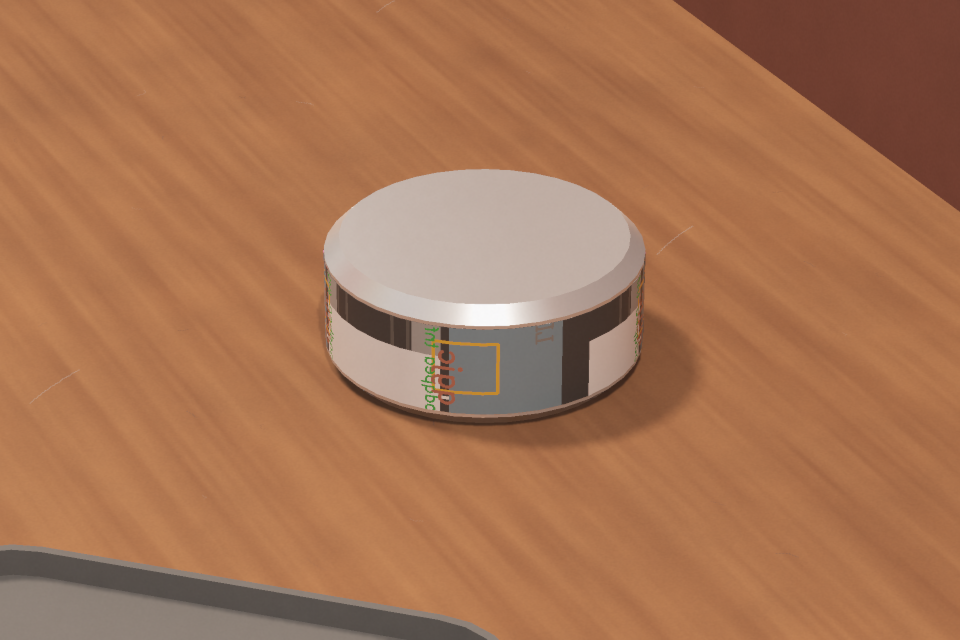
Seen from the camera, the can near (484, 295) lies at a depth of 863 mm.
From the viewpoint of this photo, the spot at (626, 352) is 886 mm away.
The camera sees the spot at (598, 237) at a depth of 891 mm.
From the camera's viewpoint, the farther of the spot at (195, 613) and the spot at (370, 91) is the spot at (370, 91).
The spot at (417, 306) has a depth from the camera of 862 mm.
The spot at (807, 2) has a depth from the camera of 1034 mm.
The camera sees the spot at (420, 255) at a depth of 882 mm.
